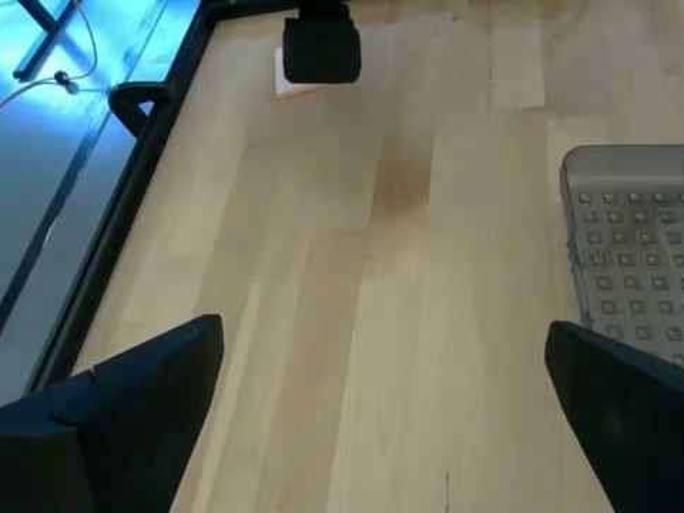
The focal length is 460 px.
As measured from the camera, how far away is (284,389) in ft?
1.10

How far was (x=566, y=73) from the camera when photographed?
41.2 centimetres

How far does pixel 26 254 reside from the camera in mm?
1363

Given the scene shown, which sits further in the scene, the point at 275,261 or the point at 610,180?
the point at 275,261

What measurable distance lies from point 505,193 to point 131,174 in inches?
14.31

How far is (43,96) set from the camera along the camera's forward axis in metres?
1.76

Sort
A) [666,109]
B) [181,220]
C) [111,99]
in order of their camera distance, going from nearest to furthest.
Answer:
1. [666,109]
2. [181,220]
3. [111,99]

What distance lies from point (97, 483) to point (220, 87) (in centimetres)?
52.9

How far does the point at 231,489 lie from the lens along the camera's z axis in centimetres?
31.0

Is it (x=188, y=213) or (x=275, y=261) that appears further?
(x=188, y=213)

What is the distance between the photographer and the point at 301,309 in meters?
0.36

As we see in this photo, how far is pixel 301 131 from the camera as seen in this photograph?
461mm

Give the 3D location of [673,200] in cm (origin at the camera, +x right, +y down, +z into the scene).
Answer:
(23.3, -4.0, 32.2)

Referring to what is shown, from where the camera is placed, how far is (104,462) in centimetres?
6.3

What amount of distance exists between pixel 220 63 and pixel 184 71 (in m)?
0.04

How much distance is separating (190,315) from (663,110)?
0.42 m

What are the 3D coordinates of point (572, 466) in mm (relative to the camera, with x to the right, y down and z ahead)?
(135, 124, 267)

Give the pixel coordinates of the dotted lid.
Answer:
[674,264]
